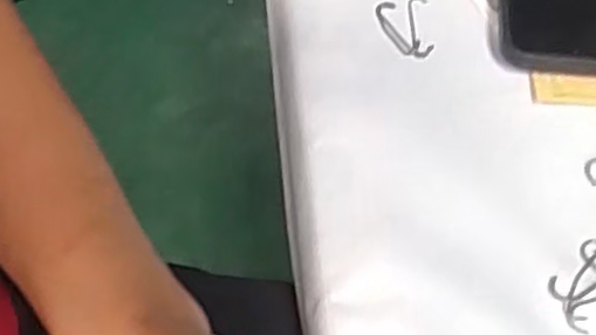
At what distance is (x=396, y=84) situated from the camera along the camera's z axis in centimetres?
42.9

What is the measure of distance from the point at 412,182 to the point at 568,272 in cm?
8.8

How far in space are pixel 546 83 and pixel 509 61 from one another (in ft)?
0.078

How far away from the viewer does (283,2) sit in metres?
0.464

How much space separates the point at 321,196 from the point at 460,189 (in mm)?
72

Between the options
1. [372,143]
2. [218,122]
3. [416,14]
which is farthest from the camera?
[218,122]

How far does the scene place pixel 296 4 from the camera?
46.0 centimetres

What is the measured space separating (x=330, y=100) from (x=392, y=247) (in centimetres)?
9.2

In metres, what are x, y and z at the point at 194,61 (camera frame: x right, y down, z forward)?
(-0.203, -0.210, 1.513)

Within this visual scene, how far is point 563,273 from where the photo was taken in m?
0.369

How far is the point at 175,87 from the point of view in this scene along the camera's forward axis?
1517 mm

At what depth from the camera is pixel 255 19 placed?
1.486 m

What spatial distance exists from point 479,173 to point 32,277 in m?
0.239

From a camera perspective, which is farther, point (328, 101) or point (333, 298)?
point (328, 101)

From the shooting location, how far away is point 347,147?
1.340 ft

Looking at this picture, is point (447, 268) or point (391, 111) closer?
point (447, 268)

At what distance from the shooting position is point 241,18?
148.9 centimetres

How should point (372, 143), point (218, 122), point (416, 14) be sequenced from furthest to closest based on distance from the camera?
point (218, 122) → point (416, 14) → point (372, 143)

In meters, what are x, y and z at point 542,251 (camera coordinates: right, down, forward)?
(0.121, 0.041, 0.375)

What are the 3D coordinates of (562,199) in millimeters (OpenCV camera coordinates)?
(136, 17, 389)

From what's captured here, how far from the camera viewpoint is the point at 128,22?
1580 mm

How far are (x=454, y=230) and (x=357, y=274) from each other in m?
0.054
